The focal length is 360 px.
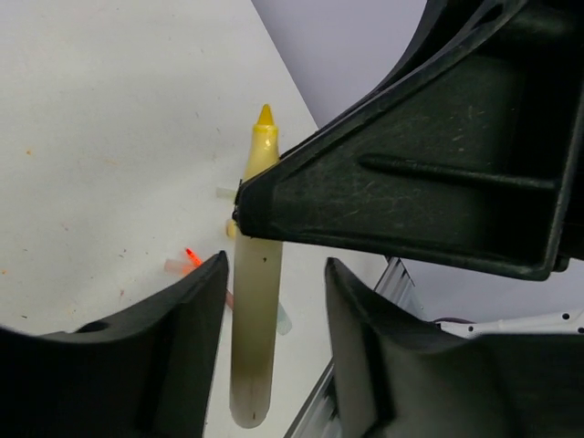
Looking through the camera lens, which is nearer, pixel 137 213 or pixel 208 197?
pixel 137 213

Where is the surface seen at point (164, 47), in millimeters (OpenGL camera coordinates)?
(-169, 233, -475)

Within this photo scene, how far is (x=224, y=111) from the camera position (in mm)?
523

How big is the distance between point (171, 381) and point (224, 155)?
438 millimetres

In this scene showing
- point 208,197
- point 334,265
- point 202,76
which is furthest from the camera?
point 202,76

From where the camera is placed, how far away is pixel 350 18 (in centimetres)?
64.8

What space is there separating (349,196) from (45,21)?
430 mm

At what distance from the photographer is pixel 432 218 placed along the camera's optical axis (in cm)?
9.7

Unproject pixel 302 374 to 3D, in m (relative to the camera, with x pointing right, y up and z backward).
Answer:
(0.016, -0.207, -0.480)

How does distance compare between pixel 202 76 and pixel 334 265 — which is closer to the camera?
pixel 334 265

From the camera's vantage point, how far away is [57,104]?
1.137 ft

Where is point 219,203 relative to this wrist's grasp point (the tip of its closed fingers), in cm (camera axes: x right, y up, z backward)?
(-8.6, 4.0, -31.3)

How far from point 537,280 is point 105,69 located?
452mm

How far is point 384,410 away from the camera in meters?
0.06

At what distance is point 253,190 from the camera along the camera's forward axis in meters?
0.09

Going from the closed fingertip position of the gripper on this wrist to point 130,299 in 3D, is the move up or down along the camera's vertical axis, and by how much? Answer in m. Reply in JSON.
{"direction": "down", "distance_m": 0.058}

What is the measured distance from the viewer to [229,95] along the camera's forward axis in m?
0.55

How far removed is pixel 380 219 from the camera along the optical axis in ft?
0.31

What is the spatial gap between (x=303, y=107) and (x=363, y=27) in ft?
0.58

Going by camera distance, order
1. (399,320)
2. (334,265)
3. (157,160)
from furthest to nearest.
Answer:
(157,160), (334,265), (399,320)

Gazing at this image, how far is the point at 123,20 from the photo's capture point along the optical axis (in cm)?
43.8

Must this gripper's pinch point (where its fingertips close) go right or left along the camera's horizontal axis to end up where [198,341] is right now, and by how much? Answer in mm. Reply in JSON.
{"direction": "left", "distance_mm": 22}

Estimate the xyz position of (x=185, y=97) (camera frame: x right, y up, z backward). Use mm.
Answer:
(-141, 166, -476)

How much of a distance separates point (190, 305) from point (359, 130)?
0.07m

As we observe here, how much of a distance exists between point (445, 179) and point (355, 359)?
2.03 inches

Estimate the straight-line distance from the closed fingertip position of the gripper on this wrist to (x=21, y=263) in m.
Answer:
0.25

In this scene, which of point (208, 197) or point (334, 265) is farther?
point (208, 197)
